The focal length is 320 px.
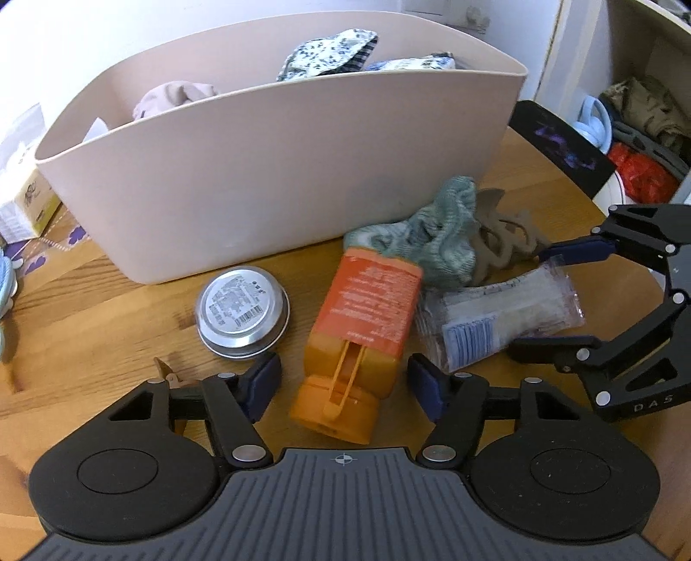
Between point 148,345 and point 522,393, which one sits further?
point 148,345

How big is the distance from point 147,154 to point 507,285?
19.3cm

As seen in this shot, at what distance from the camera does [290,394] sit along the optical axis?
0.160 meters

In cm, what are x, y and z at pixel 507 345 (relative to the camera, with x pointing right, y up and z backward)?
(9.0, -3.3, -16.1)

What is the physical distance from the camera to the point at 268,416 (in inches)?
6.02

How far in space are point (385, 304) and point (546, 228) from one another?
0.657 ft

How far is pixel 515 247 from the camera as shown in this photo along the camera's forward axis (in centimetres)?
18.2

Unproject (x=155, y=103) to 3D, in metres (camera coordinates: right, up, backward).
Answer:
(-0.148, 0.144, -0.192)

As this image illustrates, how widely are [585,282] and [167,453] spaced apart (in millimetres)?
275

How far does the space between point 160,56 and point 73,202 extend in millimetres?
189

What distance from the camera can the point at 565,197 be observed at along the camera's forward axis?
26.0 cm

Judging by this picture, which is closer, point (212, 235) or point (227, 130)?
point (227, 130)

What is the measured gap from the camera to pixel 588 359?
0.111 metres

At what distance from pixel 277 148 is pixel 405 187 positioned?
0.083m

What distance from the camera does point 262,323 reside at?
16.1 centimetres

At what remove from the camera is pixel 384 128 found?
0.455 ft

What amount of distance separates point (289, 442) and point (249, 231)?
11.5 cm

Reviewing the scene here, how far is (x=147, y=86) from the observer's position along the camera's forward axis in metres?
0.212

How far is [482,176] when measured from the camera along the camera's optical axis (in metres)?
0.200

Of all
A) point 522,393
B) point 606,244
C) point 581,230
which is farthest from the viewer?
point 581,230

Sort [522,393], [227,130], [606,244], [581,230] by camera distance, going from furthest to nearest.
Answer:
[581,230]
[606,244]
[227,130]
[522,393]

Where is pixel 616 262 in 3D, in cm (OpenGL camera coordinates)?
(25.2, 2.3, -21.9)

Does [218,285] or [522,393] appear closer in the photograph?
[522,393]
